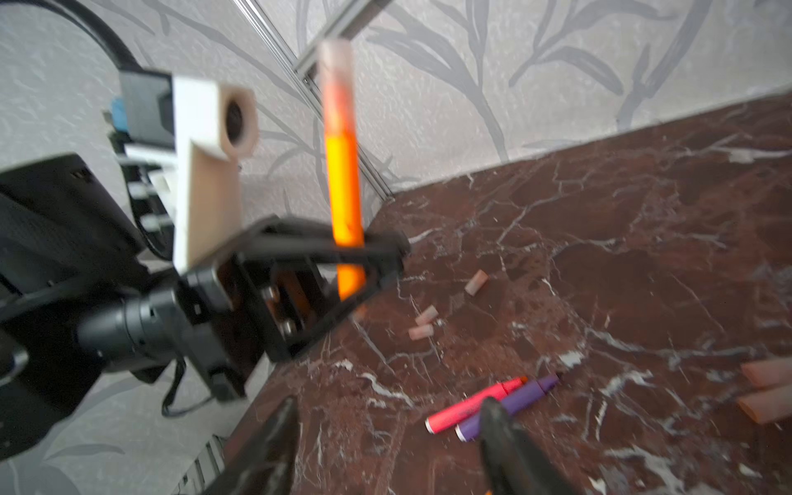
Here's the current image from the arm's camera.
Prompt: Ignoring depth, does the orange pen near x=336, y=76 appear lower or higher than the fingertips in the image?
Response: Higher

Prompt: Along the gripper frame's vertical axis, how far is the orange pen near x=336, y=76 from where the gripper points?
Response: Up 0.096 m

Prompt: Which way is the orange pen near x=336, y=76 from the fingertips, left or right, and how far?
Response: Left 0.019 m

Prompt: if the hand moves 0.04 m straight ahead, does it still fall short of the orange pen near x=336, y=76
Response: Yes

